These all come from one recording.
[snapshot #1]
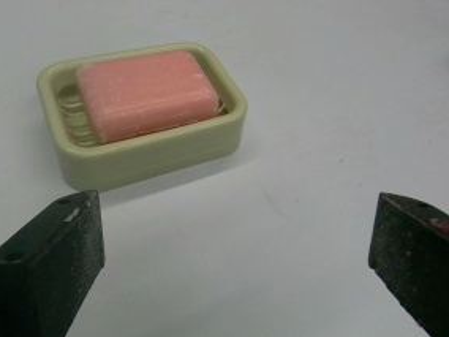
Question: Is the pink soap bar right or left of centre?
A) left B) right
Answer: A

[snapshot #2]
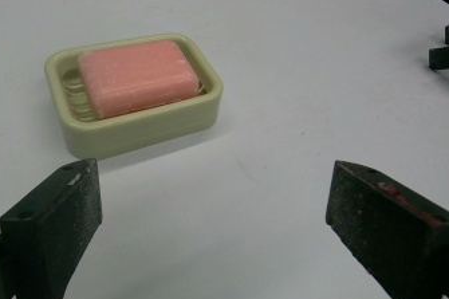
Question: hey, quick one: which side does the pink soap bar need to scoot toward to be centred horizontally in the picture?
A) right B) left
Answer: A

